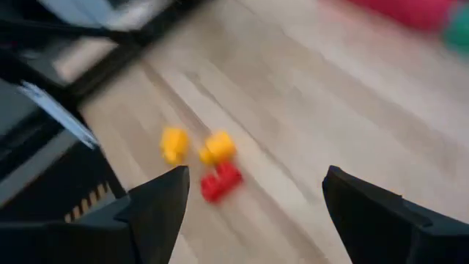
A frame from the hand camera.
The small yellow block at pixel column 174, row 138, relative to the gripper: left side or right side? Use a full sentence.
With respect to the fingers, the small yellow block at pixel column 174, row 138 is located on the left.

In this image, how far are the gripper's fingertips from the small red studded block at pixel column 215, row 185? Use a full sentence.
From the end effector fingertips to the small red studded block at pixel column 215, row 185 it is 0.251 meters.

Teleop check — nudging the hand 0.1 meters forward, would it still be short of the small yellow block at pixel column 174, row 138? Answer yes or no.
Yes

